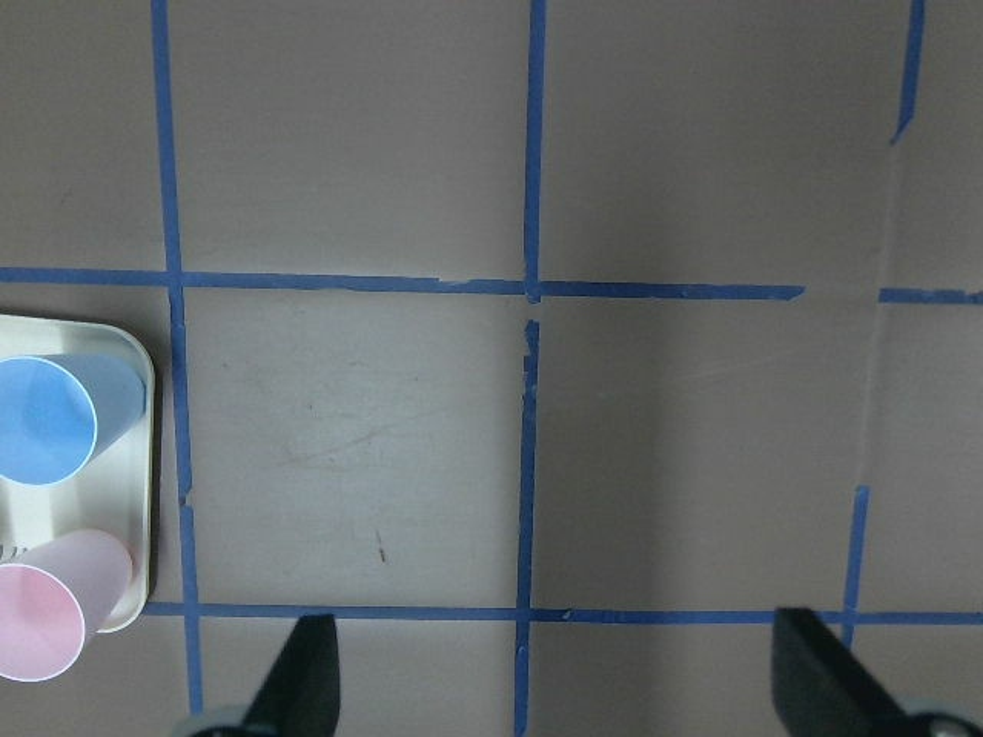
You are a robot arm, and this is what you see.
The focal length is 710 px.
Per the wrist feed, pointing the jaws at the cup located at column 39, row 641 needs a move down.
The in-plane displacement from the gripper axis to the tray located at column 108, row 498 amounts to 28.7cm left and 7.0cm down.
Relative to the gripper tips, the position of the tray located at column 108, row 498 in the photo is higher.
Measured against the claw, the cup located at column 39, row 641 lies left.
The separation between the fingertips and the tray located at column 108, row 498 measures 44.4cm.
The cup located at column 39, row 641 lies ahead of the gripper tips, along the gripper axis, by 28.3cm.
